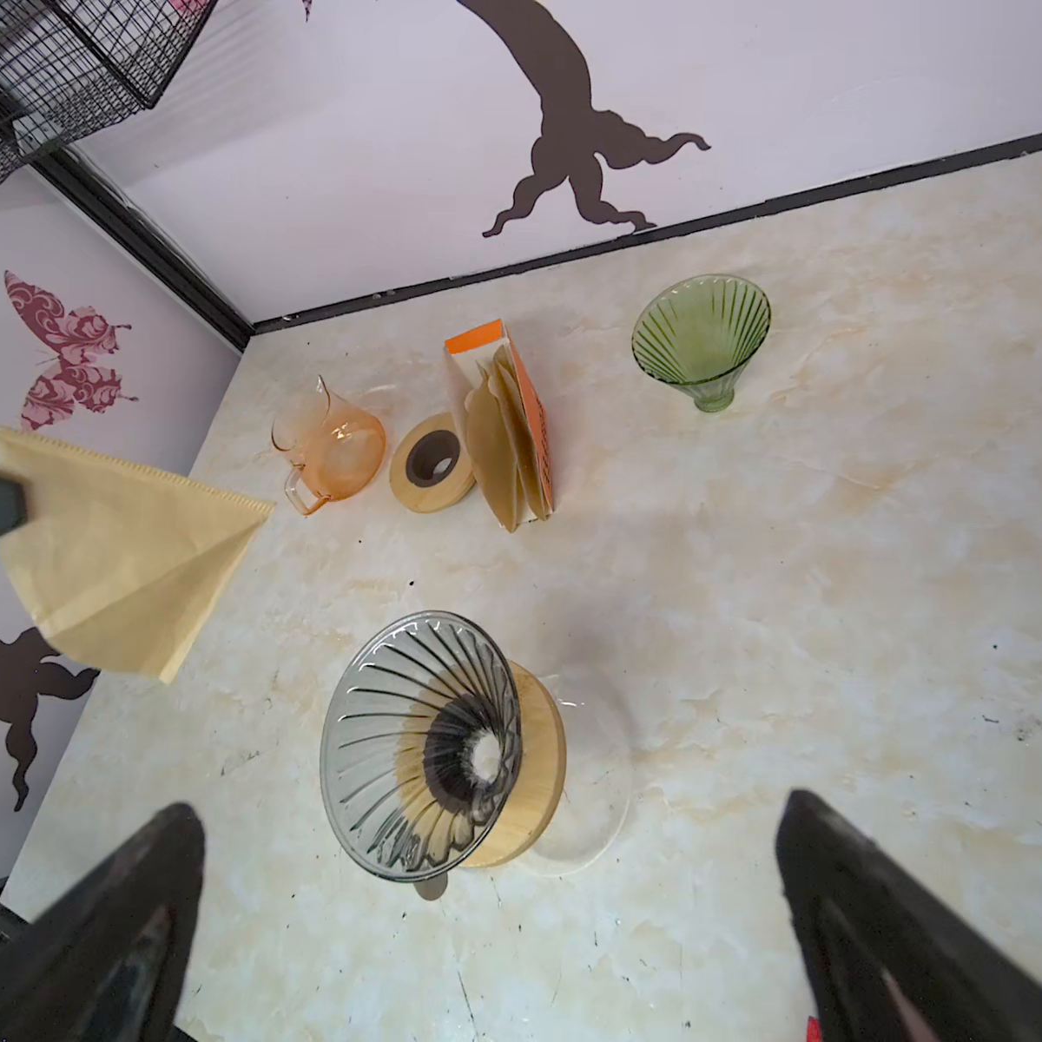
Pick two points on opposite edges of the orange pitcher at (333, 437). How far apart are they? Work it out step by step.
Real span ≈ 11.3 cm
Edge pixels: (287, 478), (364, 411)
Apparent span = √((364 − 287)² + (478 − 411)²) = 102 px
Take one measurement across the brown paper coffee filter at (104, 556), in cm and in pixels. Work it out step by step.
Real span ≈ 7.8 cm
Edge pixels: (73, 658), (133, 463)
Apparent span = √((133 − 73)² + (658 − 463)²) = 204 px
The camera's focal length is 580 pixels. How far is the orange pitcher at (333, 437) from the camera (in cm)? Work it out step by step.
Depth = focal length × real span / apparent span = 580 × 11.3 / 102 = 64.3 cm
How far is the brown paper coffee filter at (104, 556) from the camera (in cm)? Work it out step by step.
Depth = focal length × real span / apparent span = 580 × 7.8 / 204 = 22.2 cm
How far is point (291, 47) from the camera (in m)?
0.570
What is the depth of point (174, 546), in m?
0.237
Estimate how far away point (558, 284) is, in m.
0.633
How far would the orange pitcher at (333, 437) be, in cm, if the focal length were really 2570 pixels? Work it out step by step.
Depth = focal length × real span / apparent span = 2570 × 11.3 / 102 = 284.7 cm
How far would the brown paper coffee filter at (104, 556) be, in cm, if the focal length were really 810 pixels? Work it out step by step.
Depth = focal length × real span / apparent span = 810 × 7.8 / 204 = 31.0 cm
